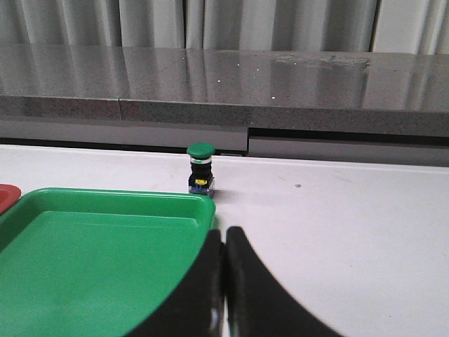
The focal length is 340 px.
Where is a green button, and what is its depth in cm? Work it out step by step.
Pixel: (198, 150)
Opposite edges: (186, 151), (214, 151)
Apparent size = 214 - 186 = 28 px
Real size ≈ 3.6 cm
Distance from the camera = focal length · real size / apparent size = 340 · 3.6 / 28 = 43.7 cm
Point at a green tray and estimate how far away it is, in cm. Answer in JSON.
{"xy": [92, 260], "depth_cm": 37.4}
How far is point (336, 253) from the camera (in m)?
0.38
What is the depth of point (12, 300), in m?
0.32
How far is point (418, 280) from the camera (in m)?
0.35
